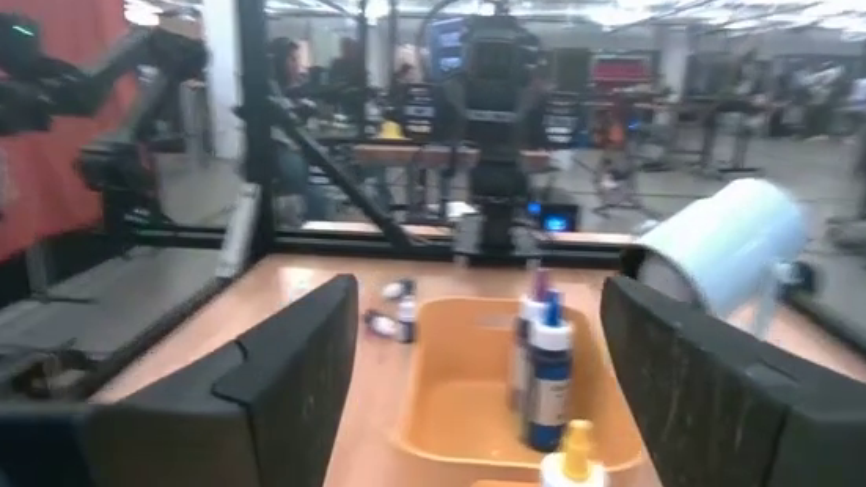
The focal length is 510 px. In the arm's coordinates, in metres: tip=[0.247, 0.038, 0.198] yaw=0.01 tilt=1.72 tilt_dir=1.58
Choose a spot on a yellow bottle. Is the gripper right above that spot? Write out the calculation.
Yellow bottle: pixel (574, 476)
Where the gripper would land: below the picture
Error right in the picture ≈ 0.050 m
Error up in the picture ≈ 0.089 m
Picture right, in the arm's axes = (cos(yaw), sin(yaw)) = (cos(0.01), sin(0.01)) = (1.000, 0.010)
Picture up, in the arm's axes = (-sin(yaw), cos(yaw)) = (-0.010, 1.000)
Move = error right × picture right + error up × picture up = 0.050 × (1.000, 0.010) + 0.089 × (-0.010, 1.000) = (0.049, 0.089) m
Goal = tip + move = (0.247, 0.038) + (0.049, 0.089) = (0.296, 0.127) m
Length of the move = √(0.049² + 0.089²) = 0.102 m
Lined up (within 0.02 m)? 0.102 ≥ 0.02, so no
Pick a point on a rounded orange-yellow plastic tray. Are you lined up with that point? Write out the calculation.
Rounded orange-yellow plastic tray: pixel (451, 432)
Where the gripper would land: below the picture
Error right in the picture ≈ 0.002 m
Error up in the picture ≈ 0.247 m
Picture right, in the arm's axes = (cos(yaw), sin(yaw)) = (cos(0.01), sin(0.01)) = (1.000, 0.010)
Picture up, in the arm's axes = (-sin(yaw), cos(yaw)) = (-0.010, 1.000)
Move = error right × picture right + error up × picture up = 0.002 × (1.000, 0.010) + 0.247 × (-0.010, 1.000) = (0.000, 0.247) m
Goal = tip + move = (0.247, 0.038) + (0.000, 0.247) = (0.247, 0.285) m
Length of the move = √(0.000² + 0.247²) = 0.247 m
Lined up (within 0.02 m)? 0.247 ≥ 0.02, so no
